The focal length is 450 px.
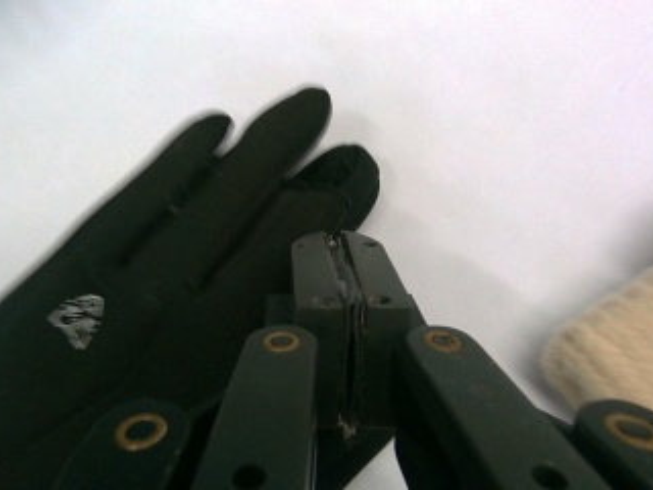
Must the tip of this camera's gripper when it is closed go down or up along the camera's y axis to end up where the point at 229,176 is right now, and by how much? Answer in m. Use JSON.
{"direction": "up", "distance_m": 0.029}

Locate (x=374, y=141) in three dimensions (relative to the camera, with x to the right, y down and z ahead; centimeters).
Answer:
(1.9, -4.1, 17.8)

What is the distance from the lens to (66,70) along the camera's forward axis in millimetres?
188

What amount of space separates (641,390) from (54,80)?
0.241 meters

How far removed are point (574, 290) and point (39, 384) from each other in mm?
165

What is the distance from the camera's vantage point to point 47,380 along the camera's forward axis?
4.20 inches

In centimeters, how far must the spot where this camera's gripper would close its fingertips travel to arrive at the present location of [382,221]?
5.8

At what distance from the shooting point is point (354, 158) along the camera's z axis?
159 mm

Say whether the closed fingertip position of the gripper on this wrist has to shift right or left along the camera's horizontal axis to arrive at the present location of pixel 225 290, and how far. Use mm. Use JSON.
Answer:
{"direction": "left", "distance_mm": 29}

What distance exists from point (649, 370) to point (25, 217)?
0.696 feet

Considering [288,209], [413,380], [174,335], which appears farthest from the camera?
[288,209]

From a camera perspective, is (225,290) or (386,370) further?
(225,290)

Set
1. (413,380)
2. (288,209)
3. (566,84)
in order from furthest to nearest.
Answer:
1. (566,84)
2. (288,209)
3. (413,380)

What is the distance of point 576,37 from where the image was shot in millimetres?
199

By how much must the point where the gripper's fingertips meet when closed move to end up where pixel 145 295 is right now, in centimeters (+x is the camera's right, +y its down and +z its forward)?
(-5.2, 0.8, 0.9)

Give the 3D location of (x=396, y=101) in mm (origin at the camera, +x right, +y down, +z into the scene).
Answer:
(29, -59, 185)

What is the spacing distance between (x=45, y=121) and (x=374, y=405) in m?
0.180

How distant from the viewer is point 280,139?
0.159 m

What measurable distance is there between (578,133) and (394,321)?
5.73 inches

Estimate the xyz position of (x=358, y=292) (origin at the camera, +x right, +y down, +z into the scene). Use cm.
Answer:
(0.6, 0.9, 8.4)

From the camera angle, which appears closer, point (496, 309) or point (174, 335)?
point (174, 335)

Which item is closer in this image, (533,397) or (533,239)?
(533,397)

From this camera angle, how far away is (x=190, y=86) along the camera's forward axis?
18.6 cm

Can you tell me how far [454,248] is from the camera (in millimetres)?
162

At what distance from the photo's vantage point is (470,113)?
0.183 meters

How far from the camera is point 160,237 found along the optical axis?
0.135 metres
